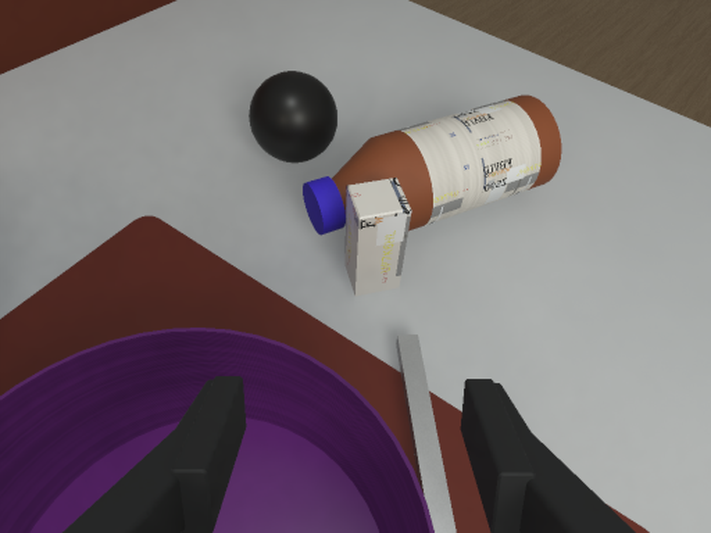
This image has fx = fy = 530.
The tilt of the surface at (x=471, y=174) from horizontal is 58 degrees.
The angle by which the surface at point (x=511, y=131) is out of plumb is 65 degrees.
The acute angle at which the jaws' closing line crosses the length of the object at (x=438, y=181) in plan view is 26 degrees.
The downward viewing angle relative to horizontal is 52 degrees.
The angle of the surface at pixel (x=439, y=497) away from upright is 90 degrees.
